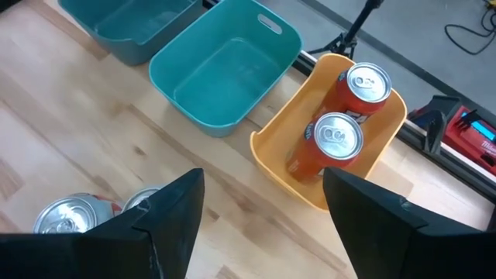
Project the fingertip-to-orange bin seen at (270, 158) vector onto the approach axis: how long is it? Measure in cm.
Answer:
About 25.3 centimetres.
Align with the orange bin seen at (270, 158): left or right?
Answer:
Right.
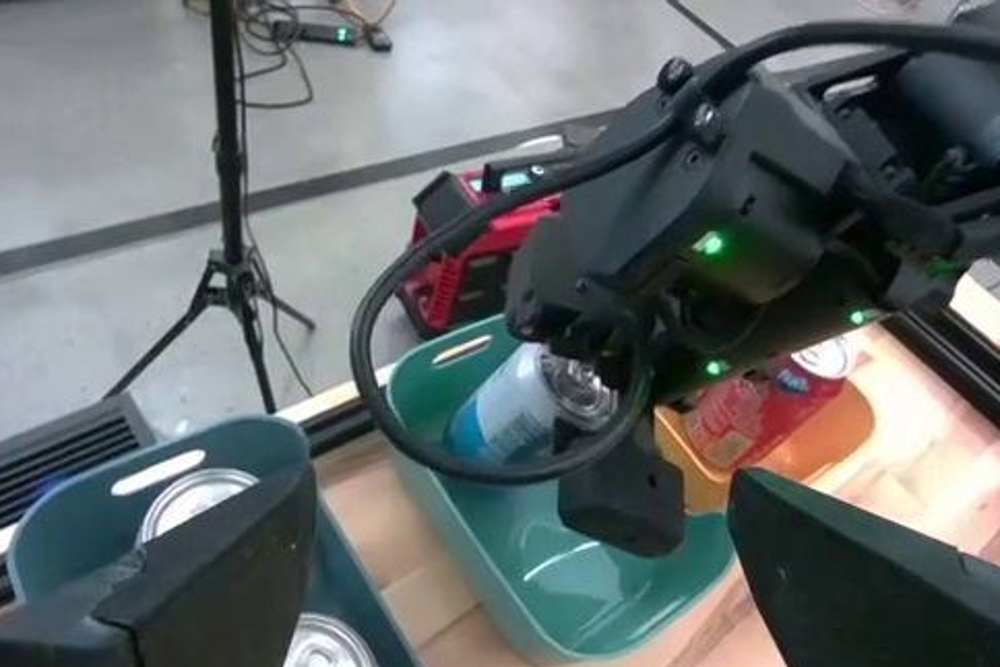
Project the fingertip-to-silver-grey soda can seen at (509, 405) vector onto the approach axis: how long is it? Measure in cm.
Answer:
About 23.9 centimetres.
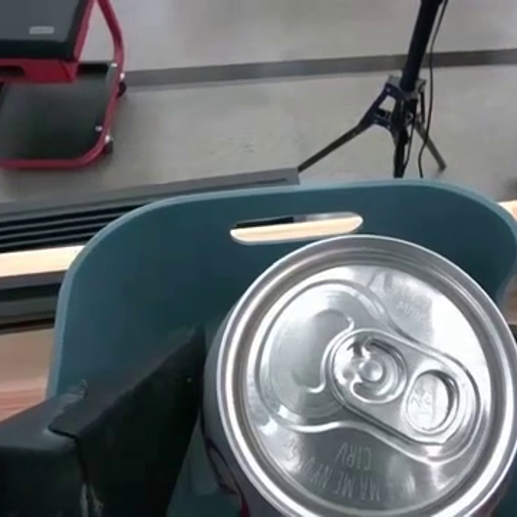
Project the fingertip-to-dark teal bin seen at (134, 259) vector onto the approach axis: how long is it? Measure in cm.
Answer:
About 4.5 centimetres.
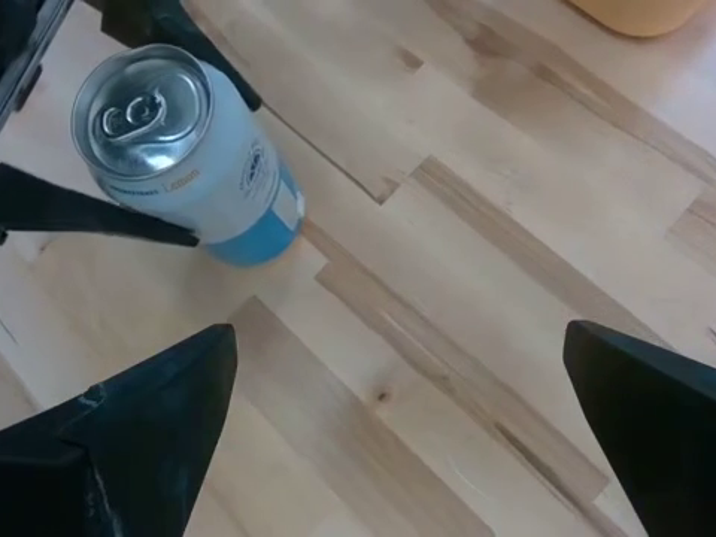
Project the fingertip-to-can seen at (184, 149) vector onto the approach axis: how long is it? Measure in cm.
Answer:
About 8.8 centimetres.
